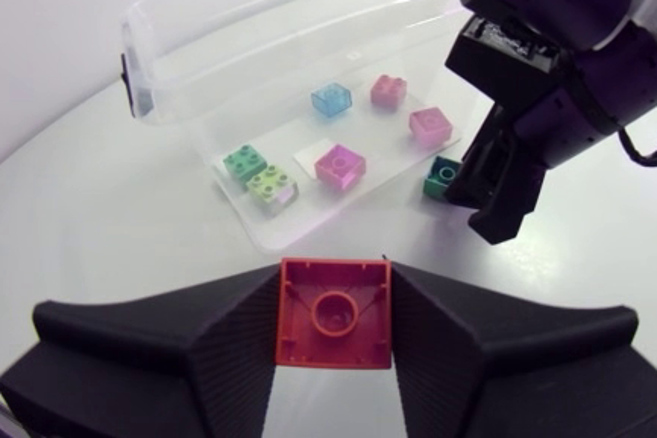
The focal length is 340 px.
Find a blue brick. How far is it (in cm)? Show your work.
Pixel: (330, 99)
Edge pixels: (314, 109), (350, 92)
Apparent size = √((350 - 314)² + (109 - 92)²) = 40 px
Real size ≈ 2.2 cm
Distance from the camera = focal length · real size / apparent size = 340 · 2.2 / 40 = 18.7 cm
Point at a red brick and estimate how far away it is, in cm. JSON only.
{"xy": [336, 309], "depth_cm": 10.0}
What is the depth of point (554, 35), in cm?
10.7
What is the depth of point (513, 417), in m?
0.033
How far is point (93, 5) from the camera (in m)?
0.398
